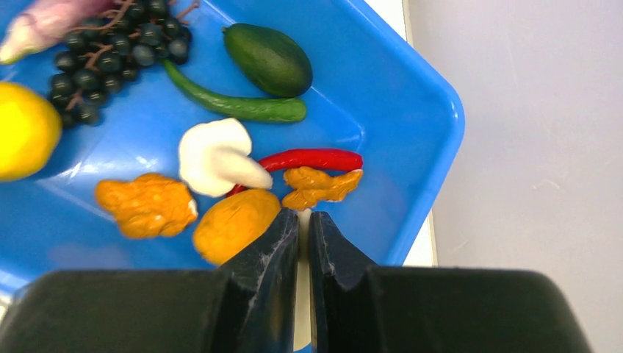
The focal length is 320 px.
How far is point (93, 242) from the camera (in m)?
0.263
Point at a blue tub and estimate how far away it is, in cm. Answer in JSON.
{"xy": [411, 88], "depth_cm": 31.3}
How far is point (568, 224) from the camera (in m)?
0.336
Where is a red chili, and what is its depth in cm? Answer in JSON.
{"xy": [311, 157], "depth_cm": 34.8}
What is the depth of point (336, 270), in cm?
7.5
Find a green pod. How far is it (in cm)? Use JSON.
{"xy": [236, 105], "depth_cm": 31.8}
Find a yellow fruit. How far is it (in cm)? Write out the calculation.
Location: (23, 129)
Edges: (31, 90), (31, 174)
Size in pixels = 174 - 90 = 84 px
True size ≈ 6.4 cm
Depth = focal length · true size / size in pixels = 320 · 6.4 / 84 = 24.4 cm
